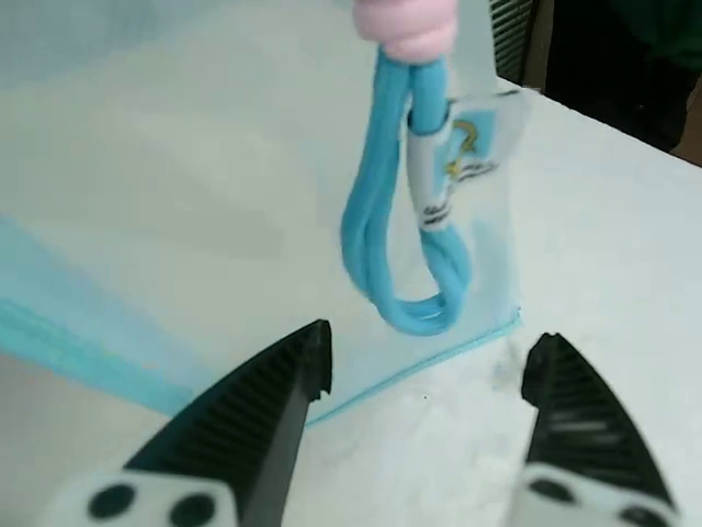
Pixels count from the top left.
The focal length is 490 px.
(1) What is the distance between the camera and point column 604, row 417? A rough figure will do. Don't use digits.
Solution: Four inches.
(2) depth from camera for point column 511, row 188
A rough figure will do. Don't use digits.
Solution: Fourteen inches.
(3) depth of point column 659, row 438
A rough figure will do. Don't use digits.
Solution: Ten inches.
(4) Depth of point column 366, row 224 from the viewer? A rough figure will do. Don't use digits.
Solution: Five inches.
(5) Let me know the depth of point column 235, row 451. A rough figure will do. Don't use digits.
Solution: Three inches.
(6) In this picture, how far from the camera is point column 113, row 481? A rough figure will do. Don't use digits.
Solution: Three inches.
